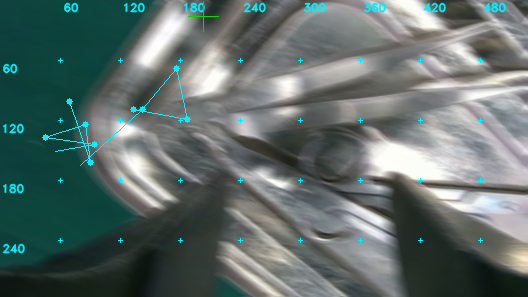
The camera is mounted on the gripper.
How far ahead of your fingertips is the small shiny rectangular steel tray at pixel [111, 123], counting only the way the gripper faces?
29 millimeters
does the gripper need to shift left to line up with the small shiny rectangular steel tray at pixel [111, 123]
yep
